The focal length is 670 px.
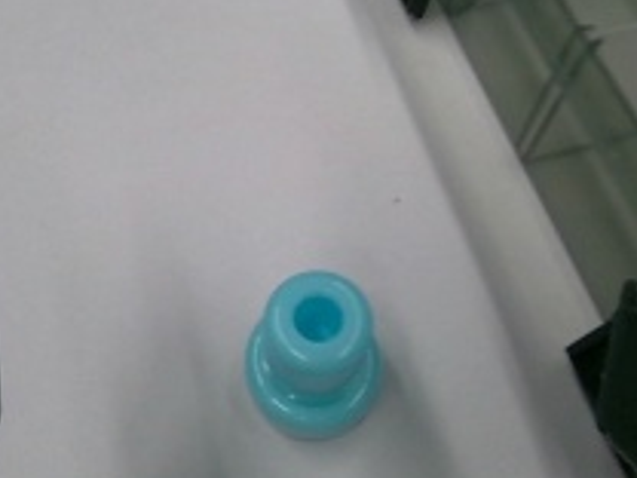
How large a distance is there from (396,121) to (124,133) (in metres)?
0.068

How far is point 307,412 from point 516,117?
0.085 meters

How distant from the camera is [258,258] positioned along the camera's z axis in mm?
151

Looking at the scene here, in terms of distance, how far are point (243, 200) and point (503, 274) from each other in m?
0.061

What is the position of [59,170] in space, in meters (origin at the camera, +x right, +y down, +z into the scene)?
(-0.064, -0.017, 0.159)

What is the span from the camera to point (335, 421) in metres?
0.123

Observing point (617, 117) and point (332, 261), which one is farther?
point (332, 261)

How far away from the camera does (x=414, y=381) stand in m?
0.141

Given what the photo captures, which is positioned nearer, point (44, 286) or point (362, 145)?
point (44, 286)

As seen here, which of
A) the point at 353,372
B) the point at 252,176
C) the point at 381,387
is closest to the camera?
the point at 353,372

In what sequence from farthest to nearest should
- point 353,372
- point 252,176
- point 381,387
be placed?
point 252,176, point 381,387, point 353,372

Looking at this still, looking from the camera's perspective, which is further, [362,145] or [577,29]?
[362,145]

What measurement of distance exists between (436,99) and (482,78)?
1.2 cm

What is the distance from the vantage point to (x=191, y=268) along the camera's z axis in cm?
14.9

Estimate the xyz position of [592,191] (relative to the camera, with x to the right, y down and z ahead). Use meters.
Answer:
(0.052, -0.009, 0.136)

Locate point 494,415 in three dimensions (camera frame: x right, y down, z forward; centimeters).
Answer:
(3.5, 3.5, 13.9)

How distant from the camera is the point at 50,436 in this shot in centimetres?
13.1

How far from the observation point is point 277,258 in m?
0.151

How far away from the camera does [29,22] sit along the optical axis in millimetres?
180

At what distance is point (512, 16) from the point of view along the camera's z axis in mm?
146

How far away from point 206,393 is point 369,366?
35mm

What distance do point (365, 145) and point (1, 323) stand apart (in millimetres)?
95

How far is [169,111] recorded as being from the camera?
16.8 cm
